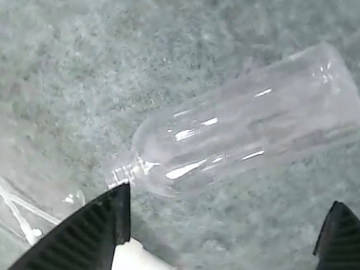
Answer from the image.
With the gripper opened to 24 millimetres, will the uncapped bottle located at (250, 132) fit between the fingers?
No
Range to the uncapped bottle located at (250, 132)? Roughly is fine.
Maybe 19 centimetres.
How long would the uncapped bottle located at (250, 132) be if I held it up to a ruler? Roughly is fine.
Around 13 centimetres, longest side.
